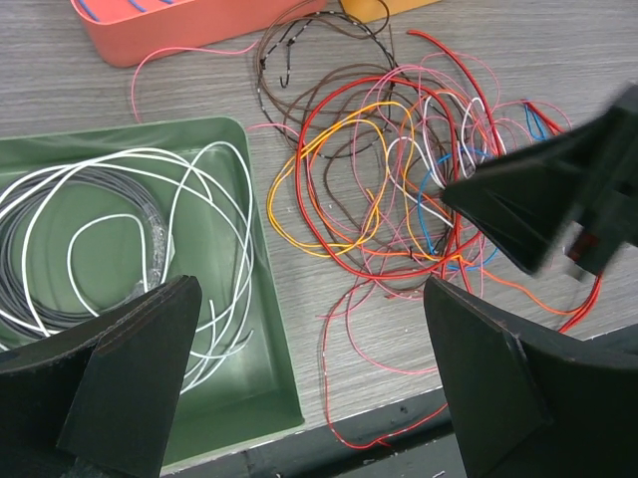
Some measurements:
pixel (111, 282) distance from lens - 0.265 m
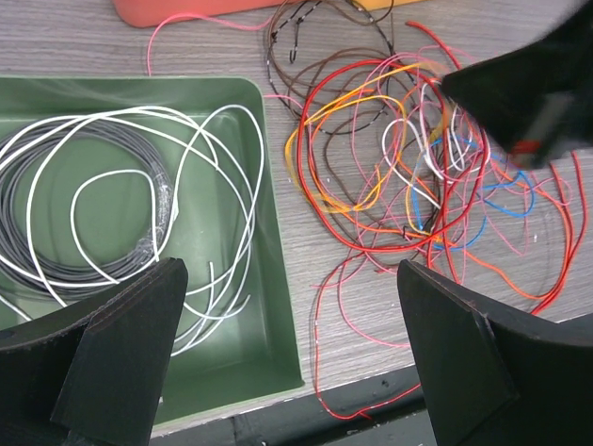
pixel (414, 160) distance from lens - 0.341 m
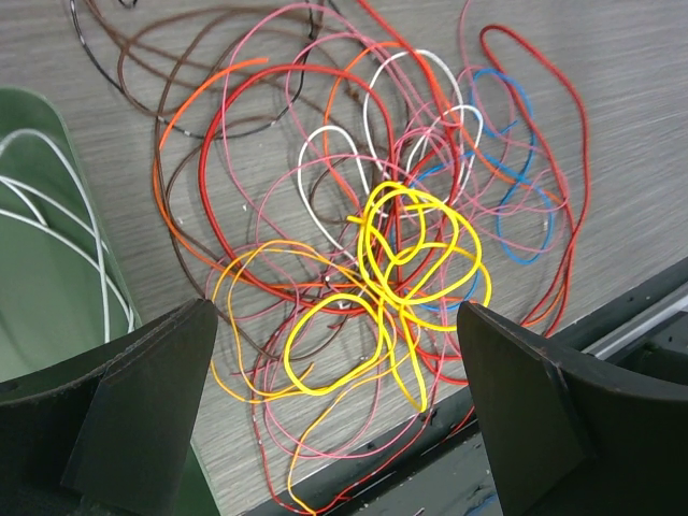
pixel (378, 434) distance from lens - 0.286 m
